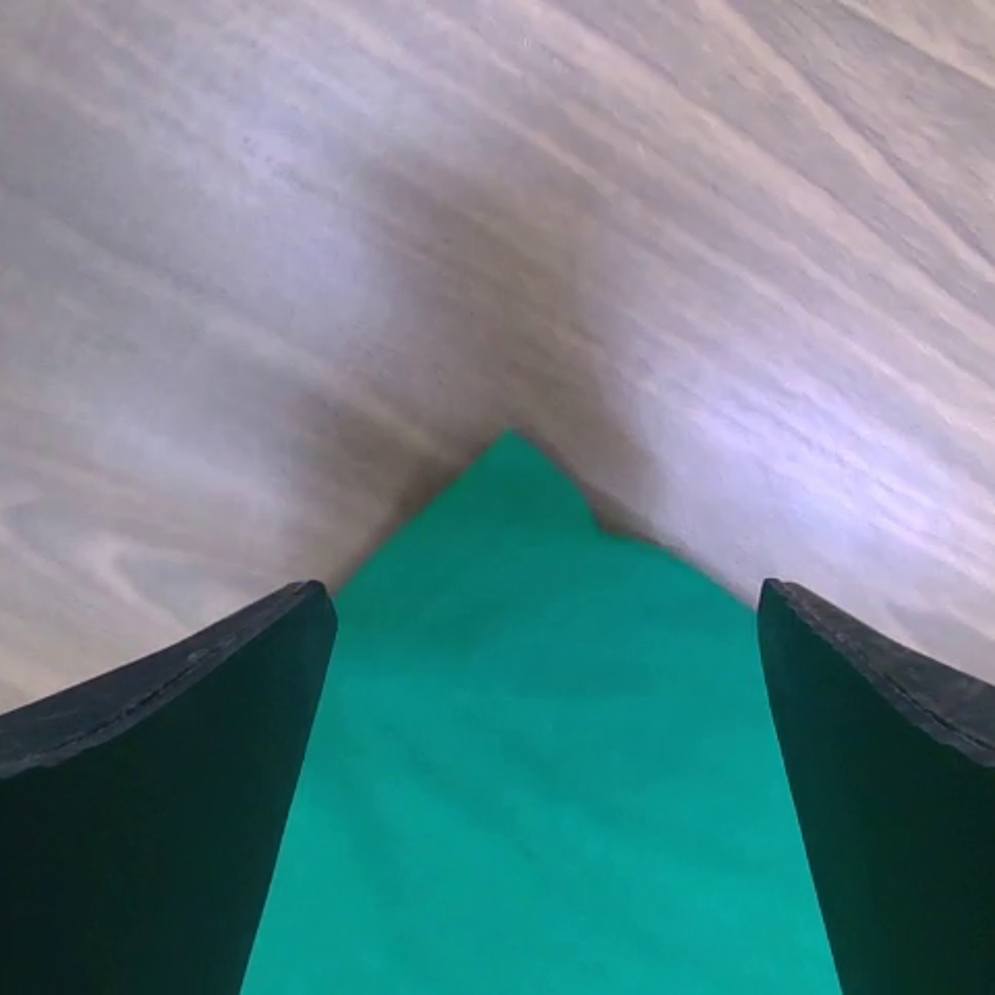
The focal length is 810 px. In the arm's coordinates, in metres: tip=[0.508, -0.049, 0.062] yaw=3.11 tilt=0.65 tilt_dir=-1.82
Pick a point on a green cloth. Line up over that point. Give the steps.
Green cloth: pixel (544, 799)
Spot straight below the gripper: (523, 539)
Offset right in the image ≈ 0.004 m
Offset up in the image ≈ -0.072 m
Image right, in the arm's axes = (cos(yaw), sin(yaw)) = (cos(3.11), sin(3.11)) = (-1.000, 0.032)
Image up, in the arm's axes = (-sin(yaw), cos(yaw)) = (-0.032, -1.000)
Move = offset right × image right + offset up × image up = 0.004 × (-1.000, 0.032) + (-0.072) × (-0.032, -1.000) = (-0.002, 0.072) m
Goal = tip + move = (0.508, -0.049) + (-0.002, 0.072) = (0.506, 0.023) m
Length of the move = √((-0.002)² + 0.072²) = 0.072 m
Lined up before the move (within 0.02 m)? 0.072 ≥ 0.02, so no
